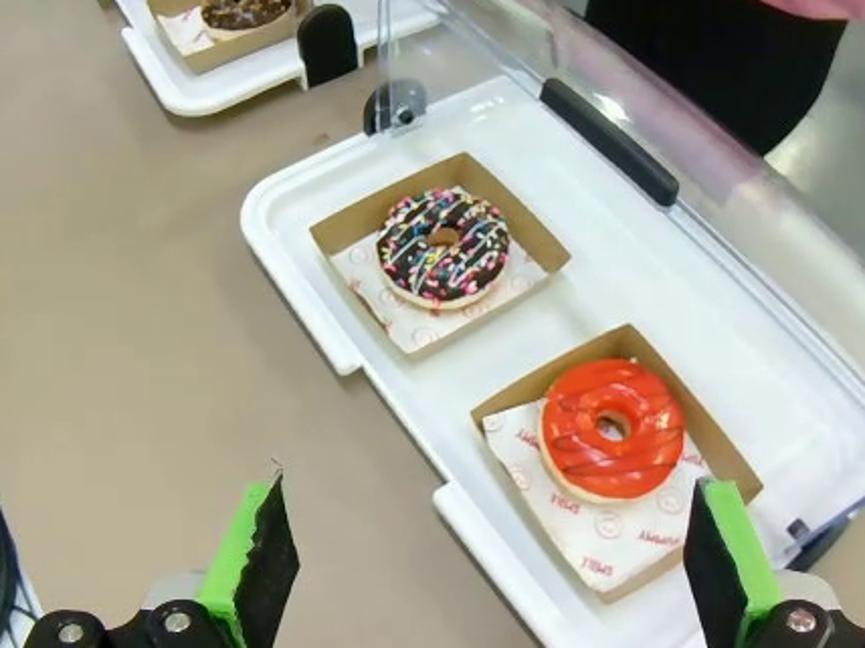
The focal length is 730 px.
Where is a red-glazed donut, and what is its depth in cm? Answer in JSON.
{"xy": [601, 467], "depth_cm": 42.4}
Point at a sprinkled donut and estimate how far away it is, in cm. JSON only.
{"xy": [443, 239], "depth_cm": 51.3}
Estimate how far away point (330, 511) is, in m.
0.436
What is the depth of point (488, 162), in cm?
59.9
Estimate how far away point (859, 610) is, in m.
0.410
